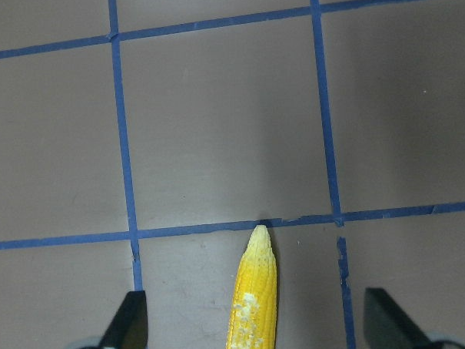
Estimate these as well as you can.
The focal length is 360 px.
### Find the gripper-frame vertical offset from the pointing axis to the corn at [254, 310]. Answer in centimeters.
The up/down move of the end effector in its own frame that lines it up with the corn at [254, 310] is 10.9 cm down.

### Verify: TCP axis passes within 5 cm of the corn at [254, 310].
nope

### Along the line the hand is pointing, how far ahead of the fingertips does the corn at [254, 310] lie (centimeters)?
The fingertips would come level with the corn at [254, 310] after a forward move of 19.7 cm.

